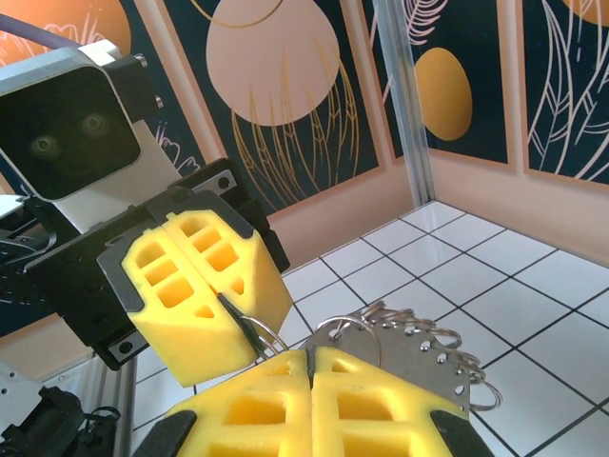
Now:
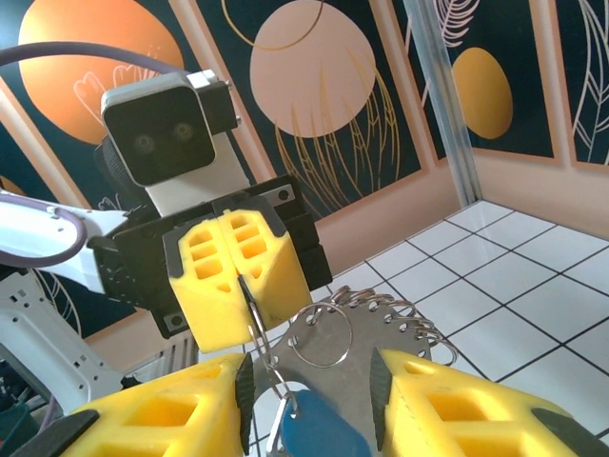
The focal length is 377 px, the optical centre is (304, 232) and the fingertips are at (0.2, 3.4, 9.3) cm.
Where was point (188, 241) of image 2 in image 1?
[135, 261]
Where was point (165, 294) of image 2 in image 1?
[105, 323]
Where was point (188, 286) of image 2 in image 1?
[156, 318]
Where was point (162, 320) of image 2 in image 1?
[106, 351]
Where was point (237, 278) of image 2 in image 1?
[217, 298]
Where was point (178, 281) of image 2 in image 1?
[140, 315]
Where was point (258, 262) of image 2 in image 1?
[235, 273]
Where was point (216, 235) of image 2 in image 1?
[169, 248]
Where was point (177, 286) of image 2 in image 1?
[140, 321]
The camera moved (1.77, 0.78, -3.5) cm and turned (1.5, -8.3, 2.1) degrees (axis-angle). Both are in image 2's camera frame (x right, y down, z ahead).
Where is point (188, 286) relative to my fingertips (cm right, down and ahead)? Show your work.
Match in image 1: (156, 318)
Lens distortion: small
With the camera's turn undone = (156, 318) rotated by (-1.5, 8.3, -2.1) degrees = (219, 329)
Shift in y = 329 - 286 = 43 px
Pixels from centre = 329 - 232 = 97 px
Depth = (focal length × move down - pixels from centre × move ahead) / shift = (377 × 0.78 - 97 × (-3.5)) / 43 = (294.06 - (-339.5)) / 43 = 633.56 / 43 = 14.7 cm
Right of the camera = (x - centre x) × depth / focal length = (188 - 304) × 14.7 / 377 = -4.5 cm
Down from the camera = (y - centre y) × depth / focal length = (286 - 232) × 14.7 / 377 = 2.1 cm
From the fingertips = (right, down, depth) - fingertips = (-4.5, 2.1, 14.7) - (0.2, 3.4, 9.3) = (-4.7, -1.3, 5.4) cm
Is that point where the fingertips would close? no
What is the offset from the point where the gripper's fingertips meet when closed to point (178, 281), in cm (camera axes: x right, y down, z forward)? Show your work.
Match in image 1: (140, 315)
Lens distortion: small
With the camera's turn undone = (140, 315) rotated by (-1.5, 8.3, -2.1) degrees = (204, 326)
Shift in y = 326 - 281 = 45 px
Pixels from centre = 326 - 232 = 94 px
Depth = (focal length × move down - pixels from centre × move ahead) / shift = (377 × 0.78 - 94 × (-3.5)) / 45 = (294.06 - (-329)) / 45 = 623.06 / 45 = 13.8 cm
Right of the camera = (x - centre x) × depth / focal length = (178 - 304) × 13.8 / 377 = -4.6 cm
Down from the camera = (y - centre y) × depth / focal length = (281 - 232) × 13.8 / 377 = 1.8 cm
From the fingertips = (right, down, depth) - fingertips = (-4.6, 1.8, 13.8) - (0.2, 3.4, 9.3) = (-4.8, -1.6, 4.5) cm
Is that point where the fingertips would close? no
